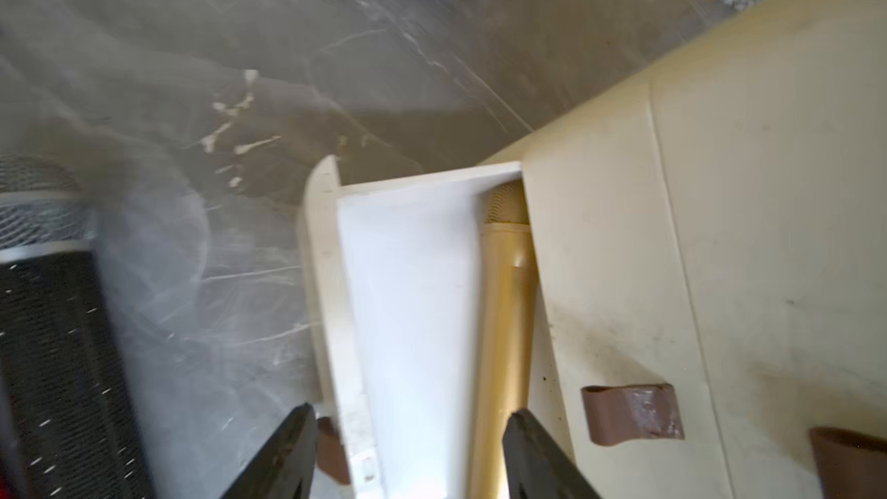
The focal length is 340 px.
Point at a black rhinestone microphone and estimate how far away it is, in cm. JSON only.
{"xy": [12, 207], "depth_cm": 13.9}
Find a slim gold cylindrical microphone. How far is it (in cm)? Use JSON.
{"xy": [506, 237], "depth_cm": 23.1}
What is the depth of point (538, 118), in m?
0.319
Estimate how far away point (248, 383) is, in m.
0.206
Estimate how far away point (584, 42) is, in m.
0.356
